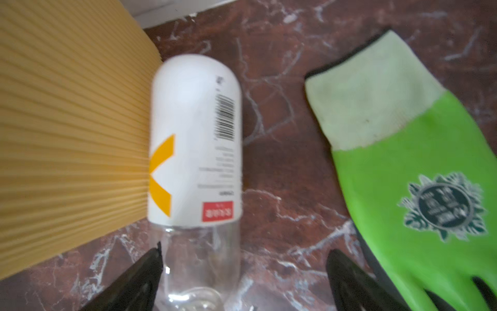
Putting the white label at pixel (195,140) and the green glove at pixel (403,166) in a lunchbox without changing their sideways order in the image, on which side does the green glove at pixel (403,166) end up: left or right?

right

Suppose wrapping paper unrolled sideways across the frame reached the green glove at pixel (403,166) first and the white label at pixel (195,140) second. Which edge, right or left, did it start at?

right

